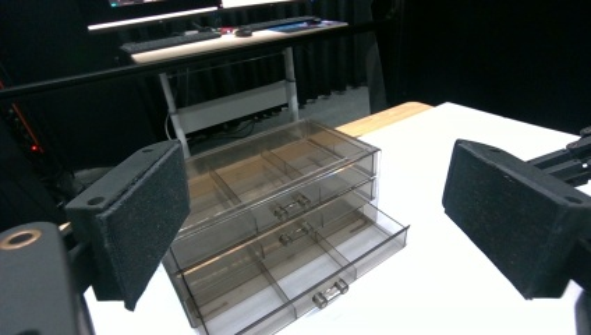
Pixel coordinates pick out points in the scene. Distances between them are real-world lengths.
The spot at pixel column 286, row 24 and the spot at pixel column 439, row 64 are 83 centimeters apart.
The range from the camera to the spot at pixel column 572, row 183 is 26 centimeters.
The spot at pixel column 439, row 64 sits 130 centimeters from the camera.
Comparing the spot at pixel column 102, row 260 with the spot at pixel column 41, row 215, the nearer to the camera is the spot at pixel column 102, row 260.
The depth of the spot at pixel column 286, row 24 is 164 centimeters.
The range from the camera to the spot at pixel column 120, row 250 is 7 centimeters.
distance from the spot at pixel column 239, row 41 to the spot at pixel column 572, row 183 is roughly 130 centimeters
